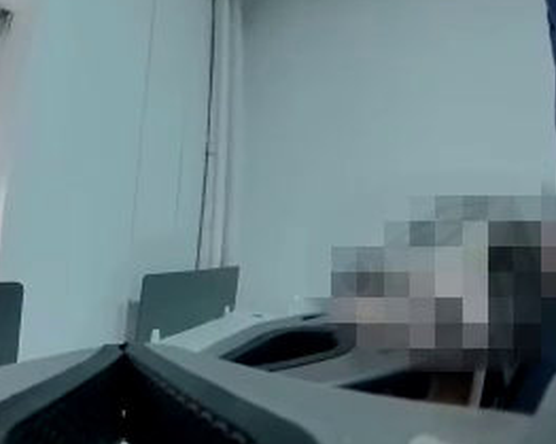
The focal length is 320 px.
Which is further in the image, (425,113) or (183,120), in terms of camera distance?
(425,113)

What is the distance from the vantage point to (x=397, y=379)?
0.483ft

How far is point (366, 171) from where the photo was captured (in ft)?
5.677

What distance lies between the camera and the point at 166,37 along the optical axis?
3.985 feet

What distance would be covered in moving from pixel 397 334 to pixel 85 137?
0.920 m

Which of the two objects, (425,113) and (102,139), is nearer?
(102,139)

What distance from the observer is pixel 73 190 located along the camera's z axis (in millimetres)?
756

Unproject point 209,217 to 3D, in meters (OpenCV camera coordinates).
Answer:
(-0.330, -0.018, 1.573)

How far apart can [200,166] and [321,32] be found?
1.089m

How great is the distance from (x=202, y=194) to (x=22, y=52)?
1075 millimetres

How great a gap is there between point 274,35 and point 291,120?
0.574 meters

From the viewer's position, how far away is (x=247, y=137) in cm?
184.0

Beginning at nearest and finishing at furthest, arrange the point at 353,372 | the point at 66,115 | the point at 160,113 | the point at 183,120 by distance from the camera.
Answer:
the point at 353,372
the point at 66,115
the point at 160,113
the point at 183,120

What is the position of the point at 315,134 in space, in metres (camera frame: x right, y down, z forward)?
(0.212, -0.457, 1.779)

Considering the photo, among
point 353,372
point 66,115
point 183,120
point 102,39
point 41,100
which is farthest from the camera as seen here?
point 183,120

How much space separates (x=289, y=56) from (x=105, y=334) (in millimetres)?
1749

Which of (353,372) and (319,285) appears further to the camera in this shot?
(319,285)

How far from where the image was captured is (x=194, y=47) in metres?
1.465

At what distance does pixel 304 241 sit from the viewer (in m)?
1.753

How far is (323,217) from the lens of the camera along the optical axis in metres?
1.749

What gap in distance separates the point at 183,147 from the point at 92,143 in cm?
57.5

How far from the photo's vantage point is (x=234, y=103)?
1.766m

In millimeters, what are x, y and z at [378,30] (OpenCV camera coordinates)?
(634, -1024, 1742)
